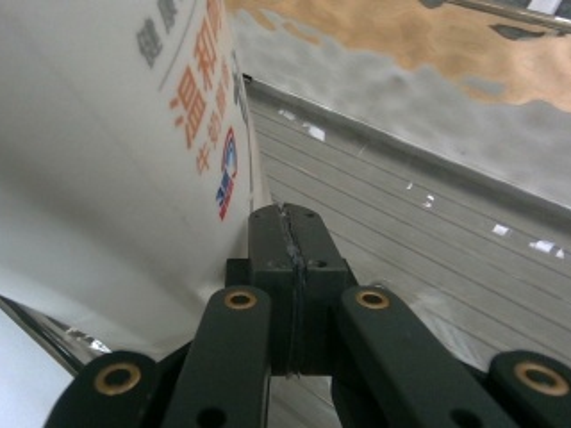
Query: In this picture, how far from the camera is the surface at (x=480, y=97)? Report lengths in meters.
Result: It's 0.153 meters away.
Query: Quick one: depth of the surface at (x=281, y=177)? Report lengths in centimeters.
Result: Around 19.0 centimeters.
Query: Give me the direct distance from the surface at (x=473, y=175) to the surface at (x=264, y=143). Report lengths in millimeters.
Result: approx 99 millimeters
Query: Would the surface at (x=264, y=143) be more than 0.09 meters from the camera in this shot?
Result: Yes.
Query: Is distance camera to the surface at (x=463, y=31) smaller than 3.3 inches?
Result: No.
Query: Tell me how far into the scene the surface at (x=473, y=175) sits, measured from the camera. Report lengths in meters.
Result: 0.183 meters, roughly.
